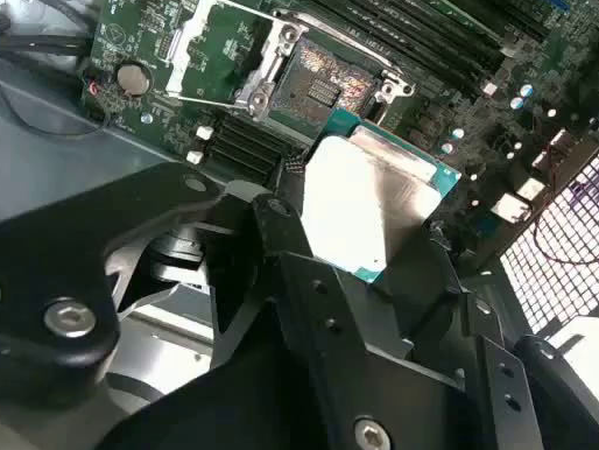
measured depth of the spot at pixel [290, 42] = 28 cm
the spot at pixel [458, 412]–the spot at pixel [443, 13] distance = 25 cm
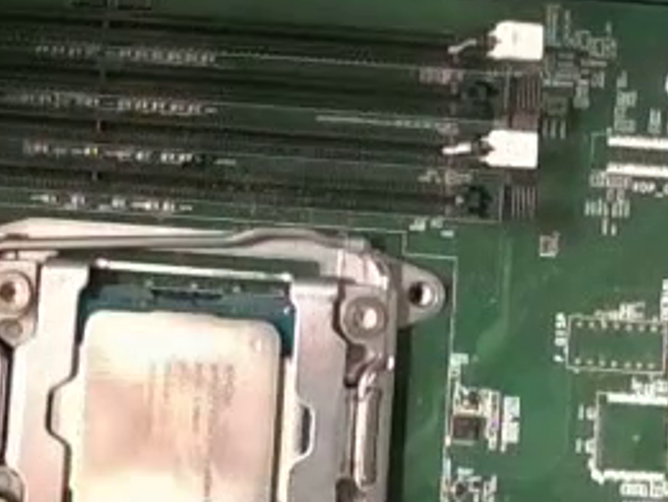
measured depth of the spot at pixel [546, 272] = 21 cm
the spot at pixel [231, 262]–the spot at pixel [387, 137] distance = 4 cm
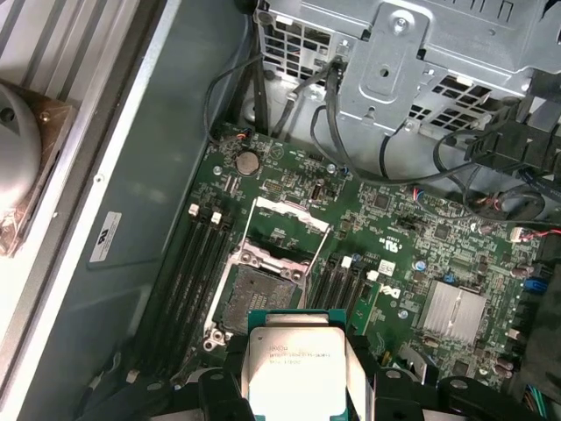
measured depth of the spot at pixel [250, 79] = 33 cm
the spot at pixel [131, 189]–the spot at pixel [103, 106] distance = 6 cm
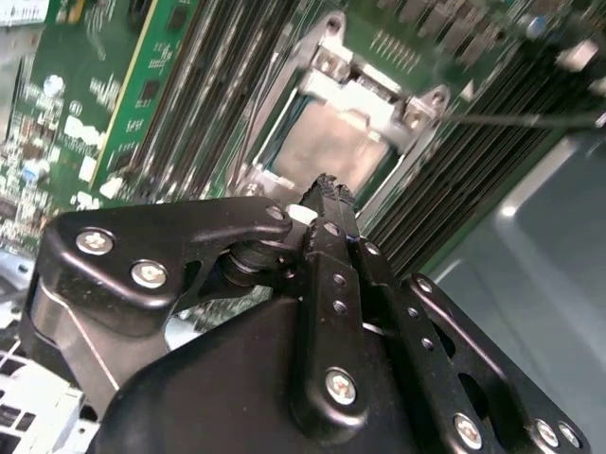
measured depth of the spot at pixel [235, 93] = 16 cm
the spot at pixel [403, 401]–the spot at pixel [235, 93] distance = 14 cm
